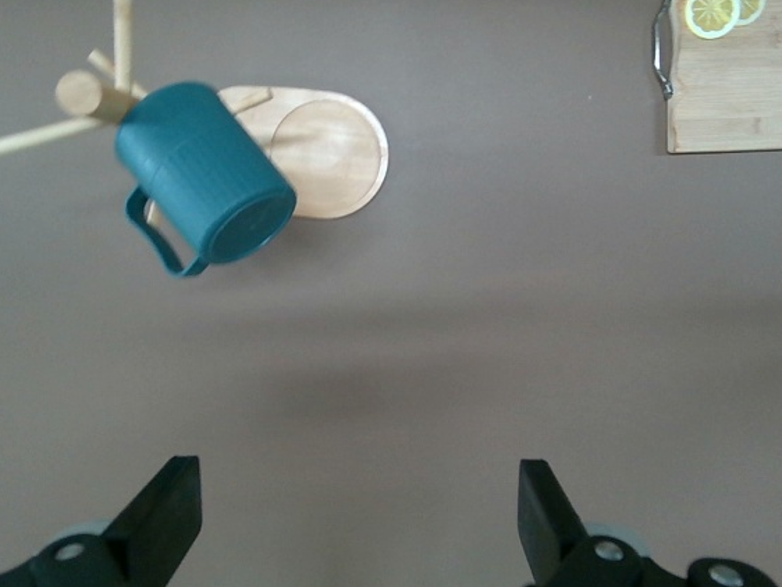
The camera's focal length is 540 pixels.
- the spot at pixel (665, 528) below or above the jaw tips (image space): Below
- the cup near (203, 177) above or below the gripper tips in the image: Above
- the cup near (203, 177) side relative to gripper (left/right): Left
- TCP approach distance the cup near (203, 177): 6.6 in
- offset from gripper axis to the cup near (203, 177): 4.1 in left, 3.9 in up
